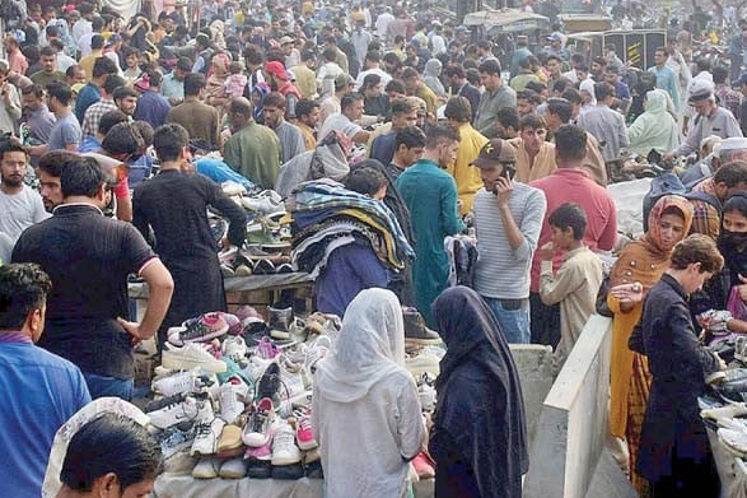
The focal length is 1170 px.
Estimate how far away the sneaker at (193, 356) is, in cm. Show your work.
Opposite edges: (161, 359), (226, 364)
True span parallel to the image plane ≈ 36.0 cm
Apparent span = √((226 − 161)² + (364 − 359)²) = 65 px
Depth = focal length × true span ÷ apparent span = 1170 × 36.0 ÷ 65 = 648.0 cm
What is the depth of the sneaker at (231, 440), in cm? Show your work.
Opposite edges: (230, 423), (229, 457)
True span parallel to the image plane ≈ 15.9 cm
Apparent span = √((230 − 229)² + (457 − 423)²) = 34 px
Depth = focal length × true span ÷ apparent span = 1170 × 15.9 ÷ 34 = 547.1 cm
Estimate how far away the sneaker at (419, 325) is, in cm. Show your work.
Opposite edges: (404, 334), (438, 334)
True span parallel to the image plane ≈ 20.0 cm
Apparent span = 438 − 404 = 34 px
Depth = focal length × true span ÷ apparent span = 1170 × 20.0 ÷ 34 = 688.2 cm
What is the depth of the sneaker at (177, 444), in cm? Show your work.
Opposite edges: (155, 436), (193, 436)
True span parallel to the image plane ≈ 18.8 cm
Apparent span = 193 − 155 = 38 px
Depth = focal length × true span ÷ apparent span = 1170 × 18.8 ÷ 38 = 578.8 cm
